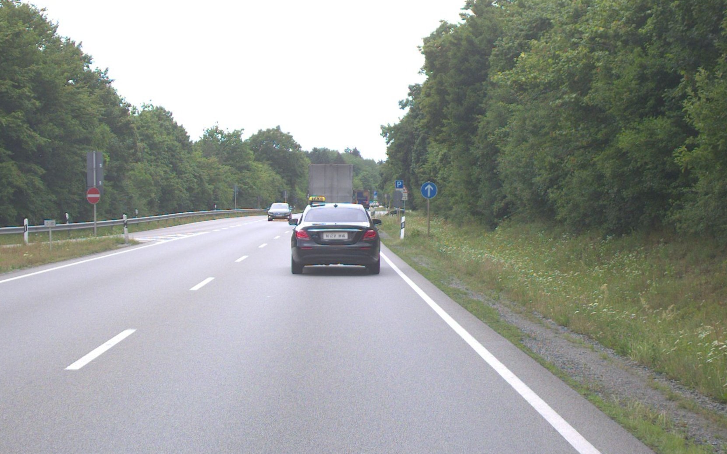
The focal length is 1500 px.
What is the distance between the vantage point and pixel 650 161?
3081 centimetres

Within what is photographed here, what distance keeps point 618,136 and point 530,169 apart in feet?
46.8

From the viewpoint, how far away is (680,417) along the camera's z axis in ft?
36.3

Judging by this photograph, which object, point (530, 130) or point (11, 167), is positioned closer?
point (530, 130)

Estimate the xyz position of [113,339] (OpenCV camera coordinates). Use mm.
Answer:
(-2769, 1233, 16596)

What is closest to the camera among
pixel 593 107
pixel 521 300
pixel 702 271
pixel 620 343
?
pixel 620 343

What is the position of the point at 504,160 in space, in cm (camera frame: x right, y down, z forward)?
(537, -251, 5728)

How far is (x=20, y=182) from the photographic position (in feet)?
234

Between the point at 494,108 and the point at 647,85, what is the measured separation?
99.4 ft

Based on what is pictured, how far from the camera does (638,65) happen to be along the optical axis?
100 ft

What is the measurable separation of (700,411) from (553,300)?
11497 mm

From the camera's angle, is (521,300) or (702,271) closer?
(521,300)

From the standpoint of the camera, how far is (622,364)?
14.7m

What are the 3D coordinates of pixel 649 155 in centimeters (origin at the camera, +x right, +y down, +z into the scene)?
(573, -142, 3019)

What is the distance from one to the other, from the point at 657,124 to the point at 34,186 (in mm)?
47876

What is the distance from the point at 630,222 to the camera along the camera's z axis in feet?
115

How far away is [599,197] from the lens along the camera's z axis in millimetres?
36399

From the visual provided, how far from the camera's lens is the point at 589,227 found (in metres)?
40.0

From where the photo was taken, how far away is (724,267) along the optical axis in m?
26.2

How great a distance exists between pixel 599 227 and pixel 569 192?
244cm

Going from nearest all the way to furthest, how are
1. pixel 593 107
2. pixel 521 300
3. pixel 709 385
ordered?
pixel 709 385, pixel 521 300, pixel 593 107

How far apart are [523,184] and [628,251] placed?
57.5ft

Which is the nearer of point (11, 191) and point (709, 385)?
point (709, 385)
